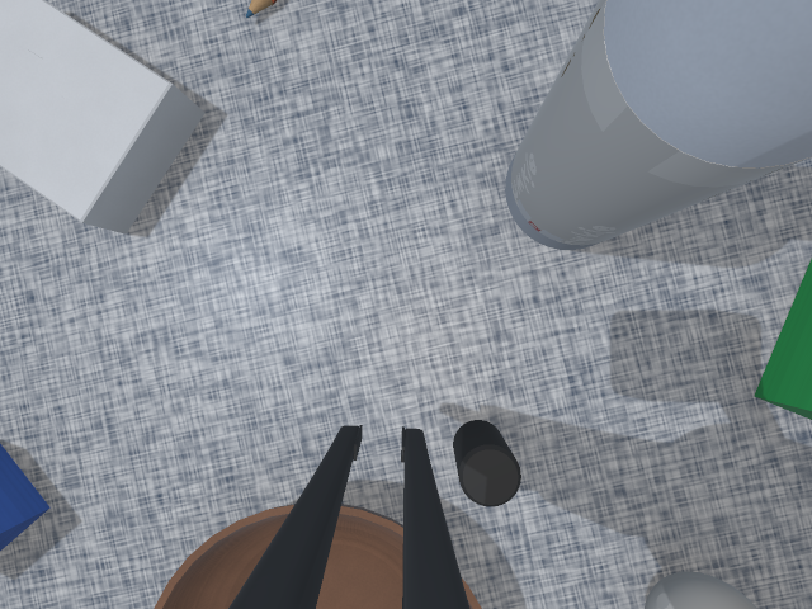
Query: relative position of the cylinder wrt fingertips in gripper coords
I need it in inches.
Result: 1.5 right, 0.8 down and 0.9 forward
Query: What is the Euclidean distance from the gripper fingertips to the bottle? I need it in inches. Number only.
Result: 4.3
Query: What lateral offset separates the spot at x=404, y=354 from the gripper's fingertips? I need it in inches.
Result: 0.3 right
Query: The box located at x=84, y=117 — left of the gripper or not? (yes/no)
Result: Yes.
